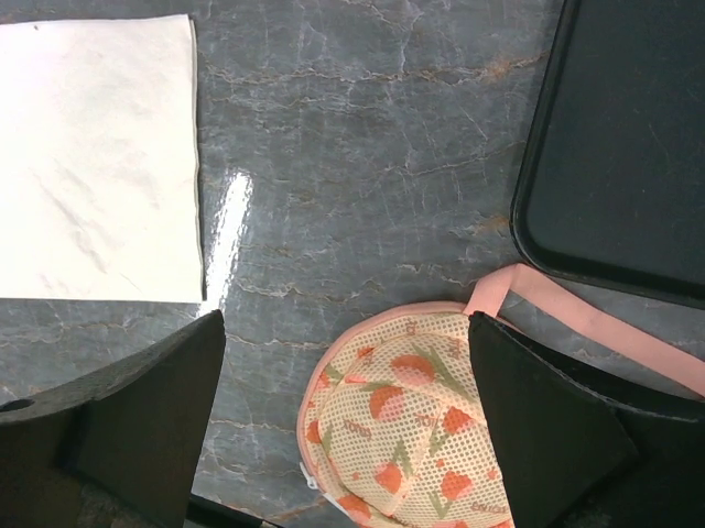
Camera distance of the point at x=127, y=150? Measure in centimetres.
about 31 centimetres
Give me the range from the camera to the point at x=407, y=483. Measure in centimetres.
about 28 centimetres
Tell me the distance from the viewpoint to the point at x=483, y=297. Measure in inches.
about 11 inches
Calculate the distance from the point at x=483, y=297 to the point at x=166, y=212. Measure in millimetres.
about 228 millimetres
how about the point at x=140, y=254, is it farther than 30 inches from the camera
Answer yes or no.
no
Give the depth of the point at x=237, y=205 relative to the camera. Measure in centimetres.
about 31 centimetres
